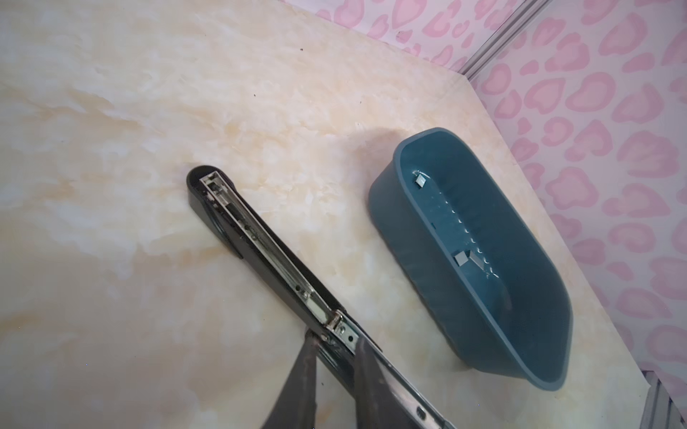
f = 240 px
[request] When you look at this picture and think about how far things are from the camera, which would you say is nearer, the stapler at pixel (260, 238) or the bench at pixel (149, 111)? Use a full sentence.
[reply] Comparing the stapler at pixel (260, 238) with the bench at pixel (149, 111), the nearer to the camera is the stapler.
[request] Point (441, 44) and point (481, 214): which is further from the camera? Use a full sentence.
[reply] Seen from the camera, of point (441, 44) and point (481, 214) the further one is point (441, 44).
[request] How far off is the stapler at pixel (260, 238) from the bench at pixel (149, 111)? A rough figure will do. Use a full sentence.
[reply] As the crow flies, the bench at pixel (149, 111) to the stapler at pixel (260, 238) is 0.14 m.
[request] How far does point (61, 324) sit from point (441, 44)? A rough figure will do. Tell me briefly.
[reply] The 3D distance between point (441, 44) and point (61, 324) comes to 0.74 m.
